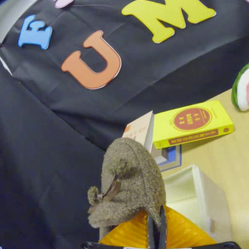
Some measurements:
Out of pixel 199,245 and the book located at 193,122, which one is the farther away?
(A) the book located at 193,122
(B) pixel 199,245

A

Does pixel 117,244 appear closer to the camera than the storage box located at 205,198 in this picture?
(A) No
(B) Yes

B

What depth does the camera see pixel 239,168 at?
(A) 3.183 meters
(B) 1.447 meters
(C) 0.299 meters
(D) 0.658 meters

C

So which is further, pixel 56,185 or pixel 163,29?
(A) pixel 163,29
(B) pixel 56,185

B

